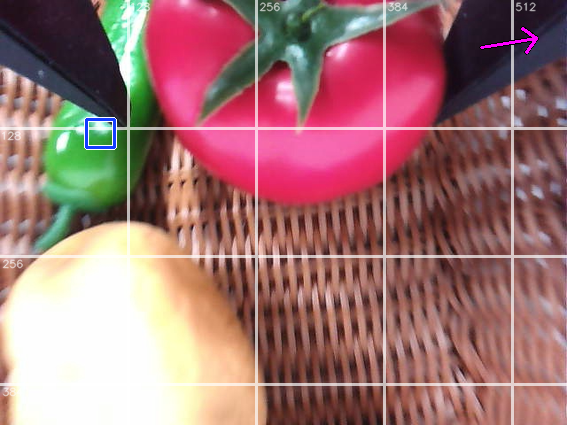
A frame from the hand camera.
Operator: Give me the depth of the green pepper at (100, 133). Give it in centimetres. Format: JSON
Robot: {"estimate_cm": 13.4}
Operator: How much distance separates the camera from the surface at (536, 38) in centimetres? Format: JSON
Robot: {"estimate_cm": 7.9}
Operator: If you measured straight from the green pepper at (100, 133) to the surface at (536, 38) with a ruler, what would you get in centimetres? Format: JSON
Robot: {"estimate_cm": 12.3}
